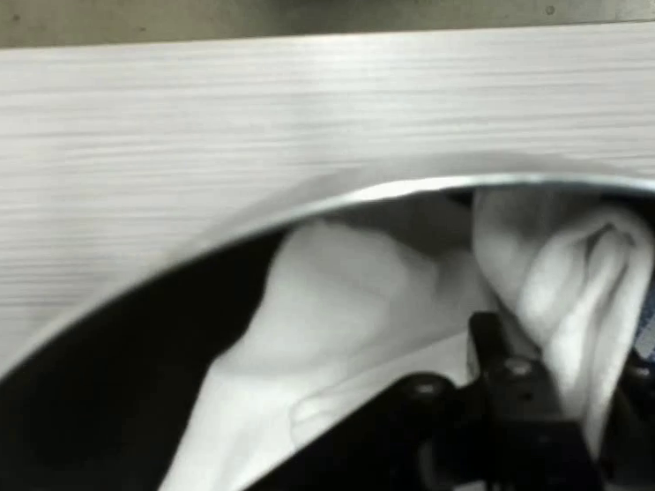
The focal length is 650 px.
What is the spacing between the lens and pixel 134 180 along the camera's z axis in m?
0.204

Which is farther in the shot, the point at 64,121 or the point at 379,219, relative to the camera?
the point at 64,121

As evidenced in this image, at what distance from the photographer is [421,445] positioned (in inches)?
4.15

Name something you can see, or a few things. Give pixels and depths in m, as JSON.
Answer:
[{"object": "towel", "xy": [346, 328], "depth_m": 0.174}]

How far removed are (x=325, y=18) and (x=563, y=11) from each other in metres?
0.369

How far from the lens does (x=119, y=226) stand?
0.208m

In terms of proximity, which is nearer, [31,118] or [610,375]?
[610,375]

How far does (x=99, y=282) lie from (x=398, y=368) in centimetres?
10.1

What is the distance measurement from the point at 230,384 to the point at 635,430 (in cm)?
10.9

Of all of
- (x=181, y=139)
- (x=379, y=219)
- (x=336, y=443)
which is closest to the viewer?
(x=336, y=443)

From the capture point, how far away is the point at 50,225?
21.1 centimetres

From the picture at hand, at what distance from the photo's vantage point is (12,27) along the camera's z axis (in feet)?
3.610

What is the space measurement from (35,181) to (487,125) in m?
0.135

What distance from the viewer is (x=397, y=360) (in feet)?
0.564

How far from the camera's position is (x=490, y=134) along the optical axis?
187 millimetres

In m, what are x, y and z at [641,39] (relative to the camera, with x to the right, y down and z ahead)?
(0.089, -0.059, 0.176)

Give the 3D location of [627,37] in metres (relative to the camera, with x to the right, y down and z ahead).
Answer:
(0.085, -0.059, 0.176)

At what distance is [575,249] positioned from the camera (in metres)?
0.141
